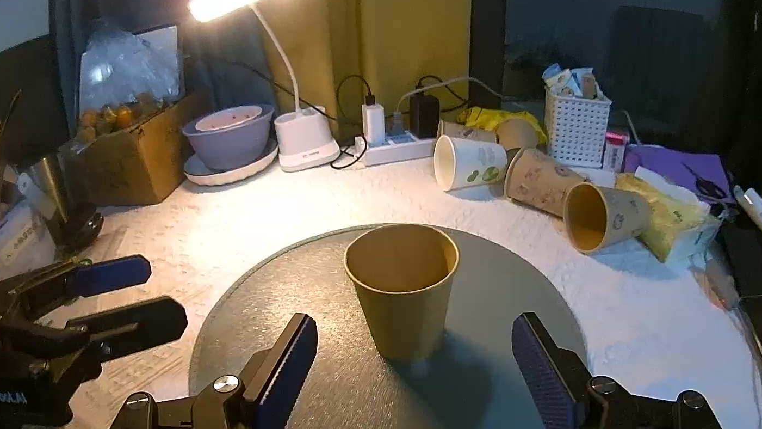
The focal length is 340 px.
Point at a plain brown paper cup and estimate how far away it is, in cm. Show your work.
Pixel: (402, 268)
Edges: (381, 354), (408, 224)
Apparent size = √((408 − 381)² + (354 − 224)²) = 133 px
True size ≈ 9.5 cm
Depth = focal length × true size / apparent size = 340 × 9.5 / 133 = 24.3 cm
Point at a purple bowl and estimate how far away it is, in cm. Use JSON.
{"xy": [229, 147], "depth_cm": 46.0}
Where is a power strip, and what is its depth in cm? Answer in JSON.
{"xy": [398, 147], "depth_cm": 52.6}
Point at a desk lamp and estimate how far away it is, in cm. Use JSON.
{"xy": [305, 140], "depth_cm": 53.7}
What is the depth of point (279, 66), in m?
0.491
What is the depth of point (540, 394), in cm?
8.7
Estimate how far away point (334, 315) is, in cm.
26.9
